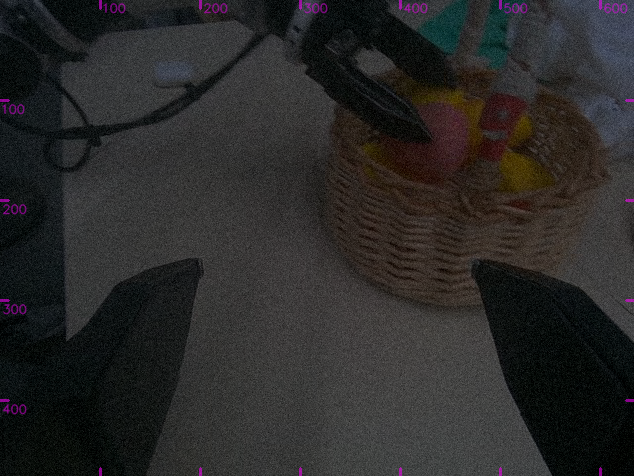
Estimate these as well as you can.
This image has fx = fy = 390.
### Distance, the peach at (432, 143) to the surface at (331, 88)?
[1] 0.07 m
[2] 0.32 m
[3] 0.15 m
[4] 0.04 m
1

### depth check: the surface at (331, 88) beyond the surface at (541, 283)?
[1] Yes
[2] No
1

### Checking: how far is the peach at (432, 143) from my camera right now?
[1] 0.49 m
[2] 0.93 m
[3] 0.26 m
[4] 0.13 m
3

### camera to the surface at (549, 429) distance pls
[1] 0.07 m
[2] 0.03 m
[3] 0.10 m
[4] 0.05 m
1

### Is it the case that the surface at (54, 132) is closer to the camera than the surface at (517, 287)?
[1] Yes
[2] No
2

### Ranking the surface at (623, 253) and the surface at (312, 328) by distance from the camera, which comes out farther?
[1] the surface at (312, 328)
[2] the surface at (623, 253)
2

